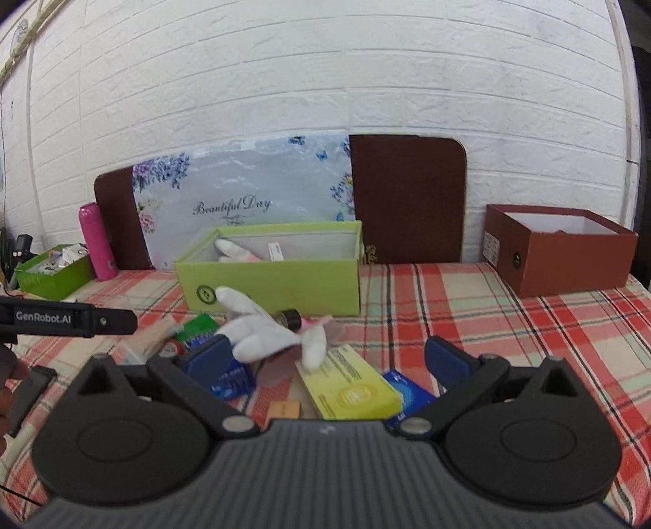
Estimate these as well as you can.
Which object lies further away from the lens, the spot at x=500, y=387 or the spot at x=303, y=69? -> The spot at x=303, y=69.
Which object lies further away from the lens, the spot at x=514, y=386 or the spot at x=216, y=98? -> The spot at x=216, y=98.
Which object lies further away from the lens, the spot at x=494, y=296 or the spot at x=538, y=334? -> The spot at x=494, y=296.
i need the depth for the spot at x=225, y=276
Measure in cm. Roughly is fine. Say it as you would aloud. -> Forty-two centimetres.
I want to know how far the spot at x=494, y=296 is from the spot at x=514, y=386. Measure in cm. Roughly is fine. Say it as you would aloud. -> Forty-one centimetres.
